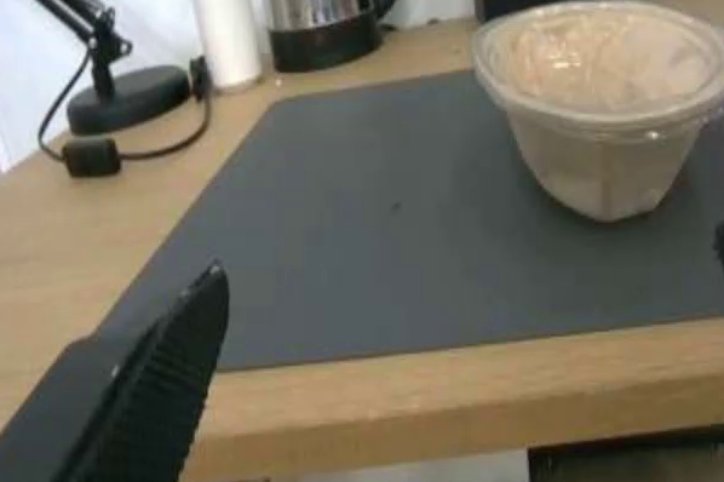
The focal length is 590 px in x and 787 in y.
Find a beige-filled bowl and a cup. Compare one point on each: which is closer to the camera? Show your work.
Beige-filled bowl: pixel (608, 85), depth ≈ 42.5 cm
Cup: pixel (224, 12), depth ≈ 71.3 cm
Comparison: 42.5 < 71.3
Answer: beige-filled bowl
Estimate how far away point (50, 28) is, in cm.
93.5
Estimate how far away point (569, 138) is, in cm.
30.3
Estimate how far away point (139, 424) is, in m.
0.088
